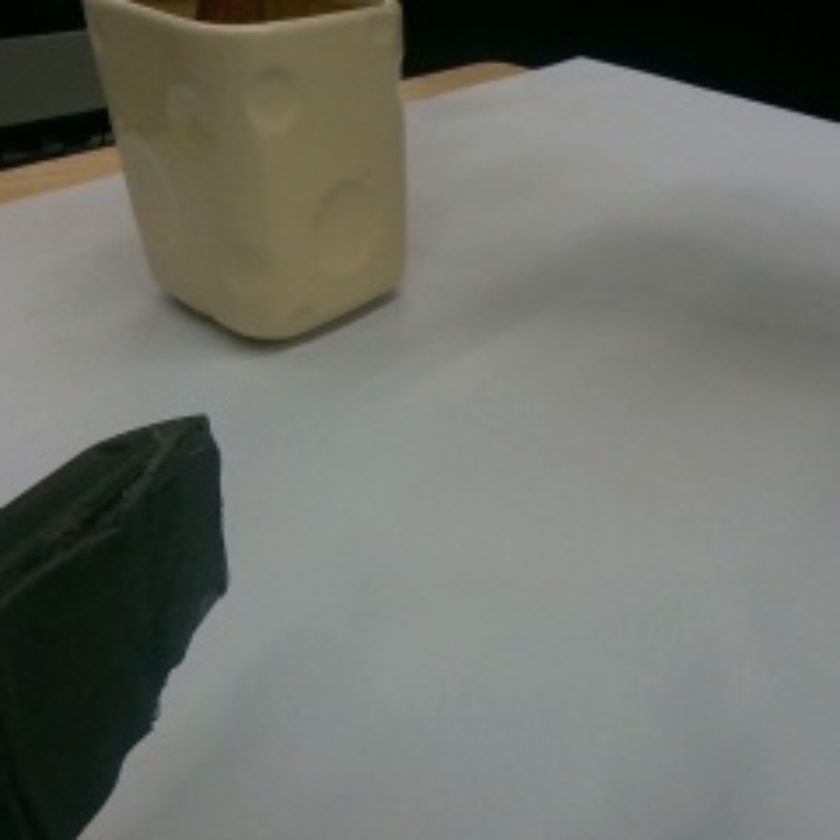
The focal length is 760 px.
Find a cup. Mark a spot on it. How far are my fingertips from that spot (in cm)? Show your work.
Where the fingertips would meet: pixel (593, 434), depth ≈ 11.2 cm
Cup: pixel (253, 106), depth ≈ 22.8 cm
Ahead = object depth − fingertip depth = 22.8 − 11.2 = 11.6 cm
Right of the fingertips ≈ -9.2 cm
Down from the fingertips ≈ -9.7 cm
Straight-line distance = √(ahead² + right² + down²) = √(11.6² + (-9.2)² + (-9.7)²) = 17.7 cm
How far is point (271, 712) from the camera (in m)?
0.172
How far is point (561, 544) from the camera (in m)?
0.218
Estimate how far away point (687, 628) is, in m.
0.199
